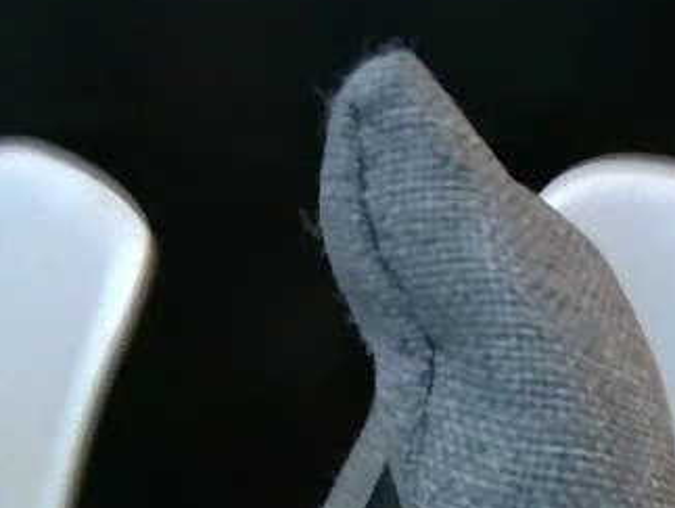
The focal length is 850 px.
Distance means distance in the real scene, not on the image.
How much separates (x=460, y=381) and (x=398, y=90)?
0.03 m

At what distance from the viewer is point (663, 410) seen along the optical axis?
0.07 metres

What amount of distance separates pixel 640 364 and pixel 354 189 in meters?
0.03

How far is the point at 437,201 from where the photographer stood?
0.07m

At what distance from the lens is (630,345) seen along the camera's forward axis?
6.7 cm

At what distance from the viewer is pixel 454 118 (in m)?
0.07

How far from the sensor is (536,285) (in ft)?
0.21

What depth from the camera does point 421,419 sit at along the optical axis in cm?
6.7

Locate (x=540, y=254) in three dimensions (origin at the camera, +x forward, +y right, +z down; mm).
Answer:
(66, 16, 0)

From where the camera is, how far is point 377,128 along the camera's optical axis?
0.07 m

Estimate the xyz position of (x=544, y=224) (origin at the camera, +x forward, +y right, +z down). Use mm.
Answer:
(70, 17, -2)

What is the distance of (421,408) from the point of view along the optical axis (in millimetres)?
67

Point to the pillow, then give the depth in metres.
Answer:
[517,492], 0.060 metres
